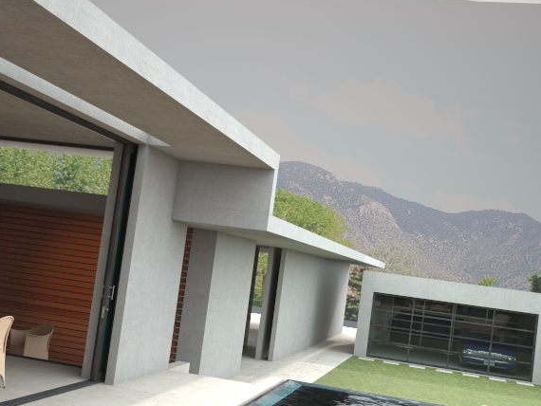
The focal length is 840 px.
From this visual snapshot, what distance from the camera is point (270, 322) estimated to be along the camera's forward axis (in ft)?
75.1

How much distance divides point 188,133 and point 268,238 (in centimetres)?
637

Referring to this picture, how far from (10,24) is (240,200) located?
23.1 ft

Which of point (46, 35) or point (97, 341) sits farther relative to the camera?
point (97, 341)

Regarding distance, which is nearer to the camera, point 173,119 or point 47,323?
point 173,119

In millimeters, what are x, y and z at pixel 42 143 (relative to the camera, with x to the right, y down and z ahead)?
(-3465, -900, 12579)

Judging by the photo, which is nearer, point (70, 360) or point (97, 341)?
point (97, 341)

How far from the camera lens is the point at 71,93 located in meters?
8.14

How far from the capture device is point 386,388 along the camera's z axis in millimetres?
19834

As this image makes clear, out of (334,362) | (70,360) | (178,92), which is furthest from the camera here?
(334,362)

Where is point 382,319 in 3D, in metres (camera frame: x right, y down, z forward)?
(3.65, 3.79, 27.60)

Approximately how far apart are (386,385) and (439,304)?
7.45m

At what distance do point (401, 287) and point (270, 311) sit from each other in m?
6.33

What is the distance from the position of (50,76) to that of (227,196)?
17.8 feet

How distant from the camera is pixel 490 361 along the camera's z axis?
26803 millimetres

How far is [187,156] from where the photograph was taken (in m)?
12.3

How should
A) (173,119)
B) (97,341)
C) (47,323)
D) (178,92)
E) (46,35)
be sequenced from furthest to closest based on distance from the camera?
1. (47,323)
2. (97,341)
3. (173,119)
4. (178,92)
5. (46,35)

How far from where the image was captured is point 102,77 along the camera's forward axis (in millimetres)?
7151

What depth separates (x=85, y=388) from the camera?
1061 centimetres

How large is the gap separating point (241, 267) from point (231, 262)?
94 centimetres

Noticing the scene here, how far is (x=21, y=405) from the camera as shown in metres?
9.02

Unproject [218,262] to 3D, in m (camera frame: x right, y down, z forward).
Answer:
(-0.97, 1.11, 15.67)

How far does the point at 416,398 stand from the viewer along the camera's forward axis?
18.7 m
